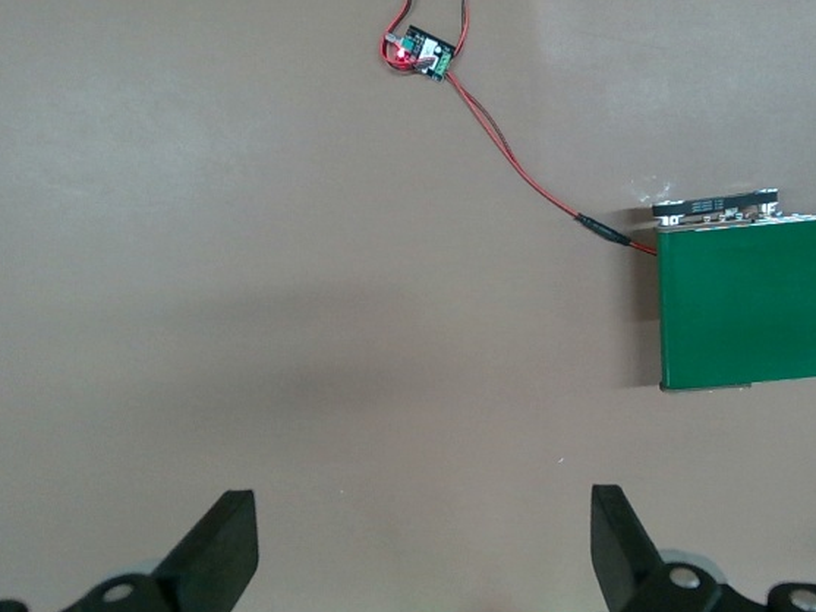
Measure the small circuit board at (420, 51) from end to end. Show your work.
Actual size ~ 5.1 cm
Endpoints: (399, 41), (447, 65)
Size in the image = sqrt((447 - 399)**2 + (65 - 41)**2) = 54 px
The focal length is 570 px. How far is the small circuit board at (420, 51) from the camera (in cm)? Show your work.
Depth = focal length * actual size / size in the image = 570 * 5.1 / 54 = 53.8 cm
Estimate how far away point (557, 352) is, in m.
0.600
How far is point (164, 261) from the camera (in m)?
0.595
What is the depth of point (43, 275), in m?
0.602
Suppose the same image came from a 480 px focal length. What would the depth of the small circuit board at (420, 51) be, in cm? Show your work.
Depth = focal length * actual size / size in the image = 480 * 5.1 / 54 = 45.3 cm
